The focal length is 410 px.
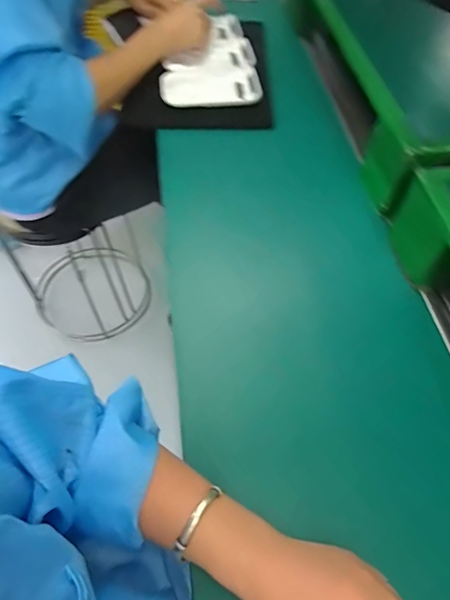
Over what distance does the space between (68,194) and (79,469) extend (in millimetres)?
603

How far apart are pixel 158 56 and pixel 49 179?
29.4cm

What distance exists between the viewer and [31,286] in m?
1.287

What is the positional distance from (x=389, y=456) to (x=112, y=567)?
330 mm

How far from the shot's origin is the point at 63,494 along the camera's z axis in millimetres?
301

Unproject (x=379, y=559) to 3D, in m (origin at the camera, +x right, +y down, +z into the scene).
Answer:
(0.166, 0.279, 0.439)

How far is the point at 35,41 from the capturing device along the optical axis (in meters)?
0.542

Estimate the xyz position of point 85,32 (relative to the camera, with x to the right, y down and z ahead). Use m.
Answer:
(-0.270, -0.519, 0.793)

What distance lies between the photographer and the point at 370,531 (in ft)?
1.484

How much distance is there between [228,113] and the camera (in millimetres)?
677

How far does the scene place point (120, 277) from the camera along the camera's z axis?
1.288m

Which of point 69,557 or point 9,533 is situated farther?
point 69,557

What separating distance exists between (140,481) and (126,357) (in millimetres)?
1052

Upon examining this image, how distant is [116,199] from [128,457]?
23.93 inches

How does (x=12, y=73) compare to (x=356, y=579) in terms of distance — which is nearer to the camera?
(x=356, y=579)

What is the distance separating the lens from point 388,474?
18.96 inches

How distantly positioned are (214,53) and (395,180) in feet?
1.450

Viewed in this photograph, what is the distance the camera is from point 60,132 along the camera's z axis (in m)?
0.613

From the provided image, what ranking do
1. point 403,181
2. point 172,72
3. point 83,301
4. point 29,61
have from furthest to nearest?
point 83,301, point 172,72, point 29,61, point 403,181

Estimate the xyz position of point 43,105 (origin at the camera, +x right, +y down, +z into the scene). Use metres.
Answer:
(-0.254, -0.272, 0.573)

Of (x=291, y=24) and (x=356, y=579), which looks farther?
(x=291, y=24)

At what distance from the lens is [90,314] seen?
4.930ft

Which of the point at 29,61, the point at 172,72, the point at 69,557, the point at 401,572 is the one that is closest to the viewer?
the point at 69,557
